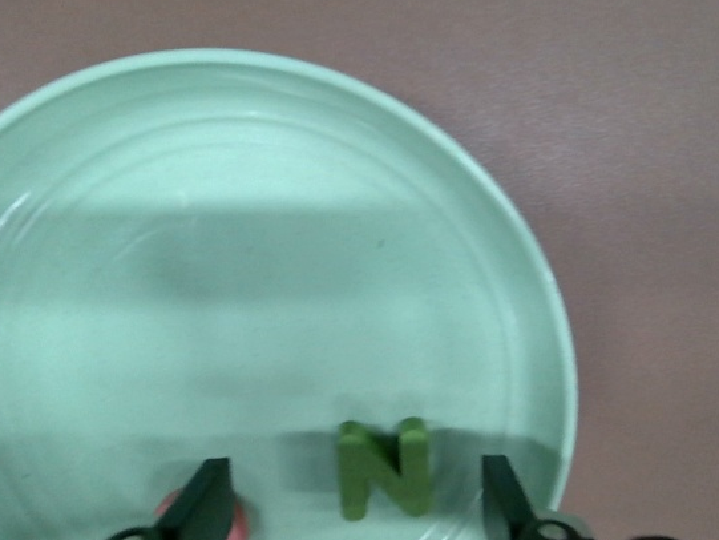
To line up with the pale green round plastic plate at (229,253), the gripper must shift left.
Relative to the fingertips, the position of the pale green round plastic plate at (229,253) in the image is higher.
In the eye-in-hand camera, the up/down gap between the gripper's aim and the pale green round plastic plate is 7.0 centimeters up.
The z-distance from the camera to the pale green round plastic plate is 15.9 centimeters.
